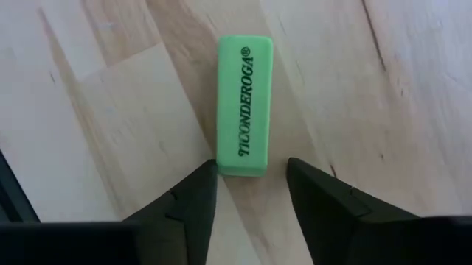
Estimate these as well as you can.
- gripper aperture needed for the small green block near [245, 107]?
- Probably around 1.9 centimeters.
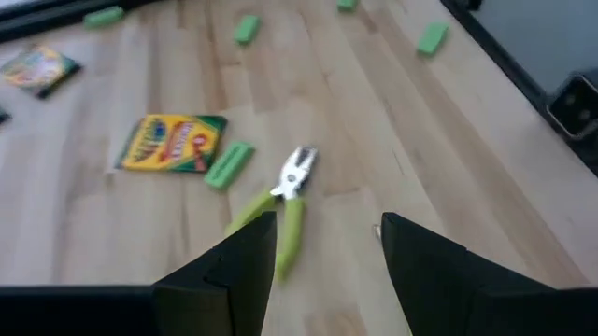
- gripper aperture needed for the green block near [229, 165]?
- Probably around 2.5 centimeters.
